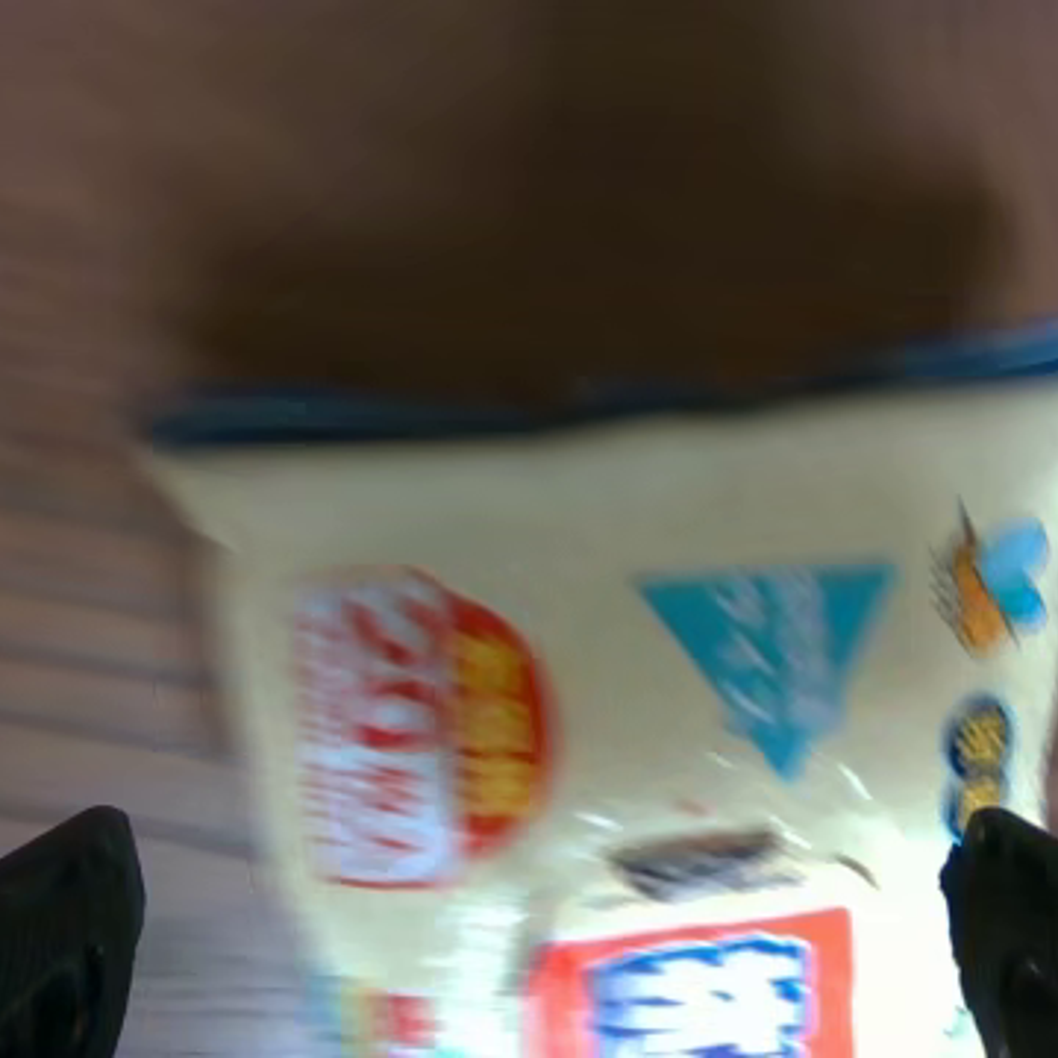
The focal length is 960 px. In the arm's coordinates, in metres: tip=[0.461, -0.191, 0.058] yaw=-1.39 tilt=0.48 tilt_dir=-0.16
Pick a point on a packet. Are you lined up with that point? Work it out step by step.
Packet: pixel (642, 636)
Spot straight below the gripper: (483, 774)
Gap right in the picture ~ 0.021 m
Gap up in the picture ~ 0.020 m
Picture right, in the arm's axes = (cos(yaw), sin(yaw)) = (cos(-1.39), sin(-1.39)) = (0.180, -0.984)
Picture up, in the arm's axes = (-sin(yaw), cos(yaw)) = (0.984, 0.180)
Move = gap right * picture right + gap up * picture up = 0.021 * (0.180, -0.984) + 0.020 * (0.984, 0.180) = (0.023, -0.017) m
Goal = tip + move = (0.461, -0.191) + (0.023, -0.017) = (0.484, -0.208) m
Length of the move = sqrt(0.023**2 + (-0.017)**2) = 0.029 m
Lined up (within 0.02 m)? 0.029 >= 0.02, so no
